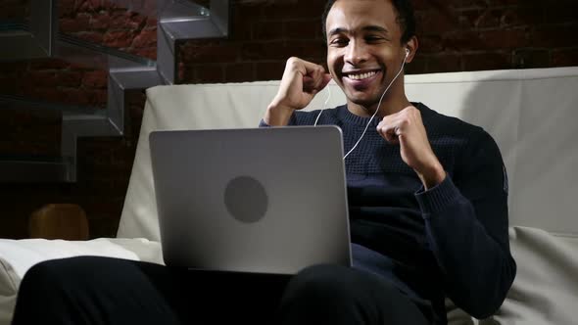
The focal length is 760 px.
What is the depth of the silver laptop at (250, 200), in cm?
114.2
